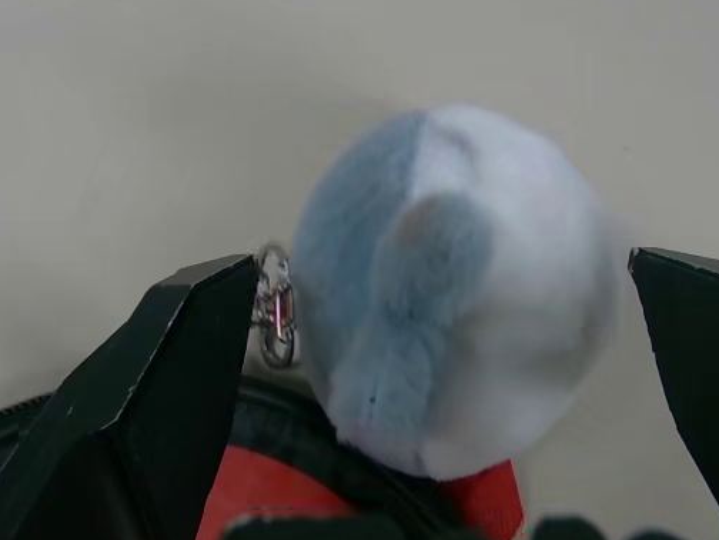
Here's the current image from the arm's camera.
* **width of the fluffy grey-blue ball (metres):** 0.061
